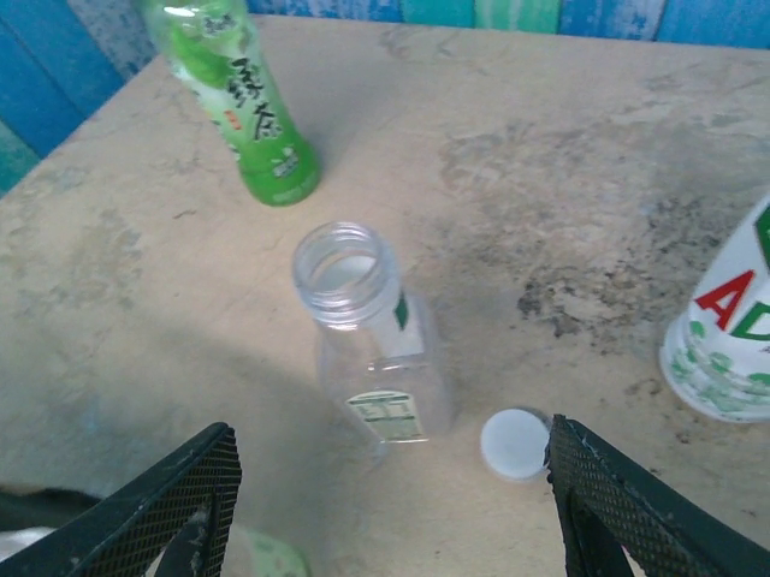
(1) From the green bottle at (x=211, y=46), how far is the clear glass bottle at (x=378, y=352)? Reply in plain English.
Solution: Measured point to point, the green bottle at (x=211, y=46) and the clear glass bottle at (x=378, y=352) are 23.5 cm apart.
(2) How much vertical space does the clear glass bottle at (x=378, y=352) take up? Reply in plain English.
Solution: In this pose, the height of the clear glass bottle at (x=378, y=352) is 15.6 cm.
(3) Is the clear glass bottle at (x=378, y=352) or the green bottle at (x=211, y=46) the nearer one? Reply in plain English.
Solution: Between the clear glass bottle at (x=378, y=352) and the green bottle at (x=211, y=46), the one closer to the camera is the clear glass bottle.
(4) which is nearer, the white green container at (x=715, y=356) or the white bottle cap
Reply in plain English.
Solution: In this photo, of the white green container at (x=715, y=356) and the white bottle cap, the one closer to the camera is the white green container.
